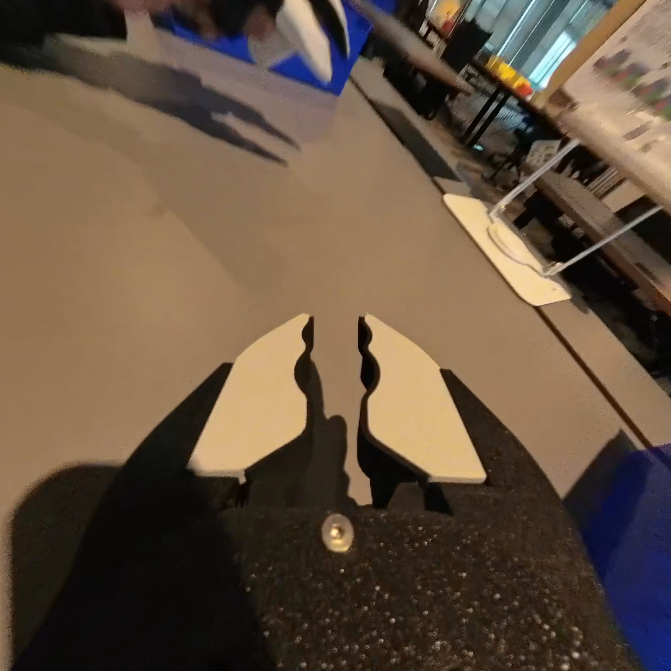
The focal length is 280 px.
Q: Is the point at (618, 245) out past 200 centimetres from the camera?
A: no
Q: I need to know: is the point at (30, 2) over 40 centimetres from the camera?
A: no
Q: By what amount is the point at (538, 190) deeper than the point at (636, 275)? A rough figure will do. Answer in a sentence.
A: The depth of the point at (538, 190) exceeds that of the point at (636, 275) by 28 centimetres.
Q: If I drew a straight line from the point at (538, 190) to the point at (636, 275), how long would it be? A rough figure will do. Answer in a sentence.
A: The Euclidean distance from the point at (538, 190) to the point at (636, 275) measures 60 centimetres.
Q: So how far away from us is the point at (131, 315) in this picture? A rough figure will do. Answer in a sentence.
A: Looking through the camera, the point at (131, 315) is about 16 centimetres away.
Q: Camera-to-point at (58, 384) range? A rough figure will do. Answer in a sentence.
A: Along the camera's viewing axis, the point at (58, 384) is 13 centimetres out.
